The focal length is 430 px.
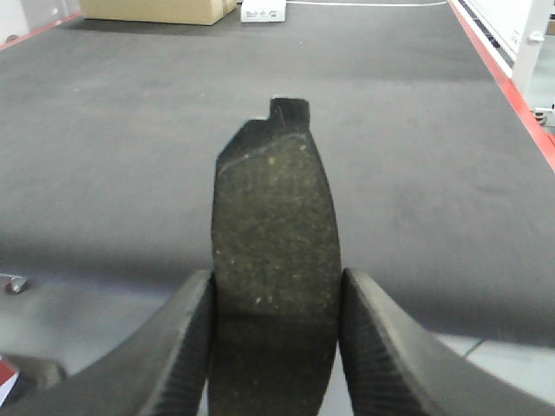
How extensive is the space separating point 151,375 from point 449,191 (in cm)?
56.2

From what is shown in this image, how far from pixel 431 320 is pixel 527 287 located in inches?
4.14

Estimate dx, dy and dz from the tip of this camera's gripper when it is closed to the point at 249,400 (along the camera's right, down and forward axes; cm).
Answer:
(-0.8, 3.0, 0.5)

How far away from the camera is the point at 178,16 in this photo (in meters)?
1.307

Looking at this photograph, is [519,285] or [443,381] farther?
[519,285]

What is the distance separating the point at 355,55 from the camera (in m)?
1.051

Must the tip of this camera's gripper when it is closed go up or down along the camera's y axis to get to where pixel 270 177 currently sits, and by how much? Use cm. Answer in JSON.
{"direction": "up", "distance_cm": 3.5}

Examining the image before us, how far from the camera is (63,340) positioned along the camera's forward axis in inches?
46.07

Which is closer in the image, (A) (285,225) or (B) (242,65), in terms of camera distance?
(A) (285,225)

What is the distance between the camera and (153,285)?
0.488m

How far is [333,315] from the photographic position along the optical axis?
0.395 ft

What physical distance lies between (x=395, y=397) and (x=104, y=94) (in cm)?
92.0

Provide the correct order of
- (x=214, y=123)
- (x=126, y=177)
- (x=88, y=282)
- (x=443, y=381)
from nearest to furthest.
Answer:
(x=443, y=381), (x=88, y=282), (x=126, y=177), (x=214, y=123)

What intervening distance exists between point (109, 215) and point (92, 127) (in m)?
0.273

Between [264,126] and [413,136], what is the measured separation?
626 mm

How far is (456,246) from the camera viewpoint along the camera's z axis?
48.7cm

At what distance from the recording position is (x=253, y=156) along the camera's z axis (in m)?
0.118

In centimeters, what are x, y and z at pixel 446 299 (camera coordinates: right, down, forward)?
(17.3, 10.8, 44.3)

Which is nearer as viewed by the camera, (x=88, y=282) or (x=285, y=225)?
(x=285, y=225)

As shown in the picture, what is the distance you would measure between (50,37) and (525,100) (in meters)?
1.221

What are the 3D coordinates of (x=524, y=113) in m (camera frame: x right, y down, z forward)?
(0.431, -0.143, 0.757)

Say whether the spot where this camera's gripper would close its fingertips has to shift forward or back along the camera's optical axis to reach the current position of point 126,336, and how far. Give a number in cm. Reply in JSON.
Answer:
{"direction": "forward", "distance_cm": 32.9}

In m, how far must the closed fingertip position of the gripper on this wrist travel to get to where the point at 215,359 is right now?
0.024

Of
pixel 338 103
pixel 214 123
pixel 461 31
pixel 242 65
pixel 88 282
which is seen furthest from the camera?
pixel 461 31

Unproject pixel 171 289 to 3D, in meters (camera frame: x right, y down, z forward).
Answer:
(-0.120, 0.107, 0.484)

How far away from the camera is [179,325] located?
8.6 centimetres

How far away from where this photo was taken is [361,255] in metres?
0.478
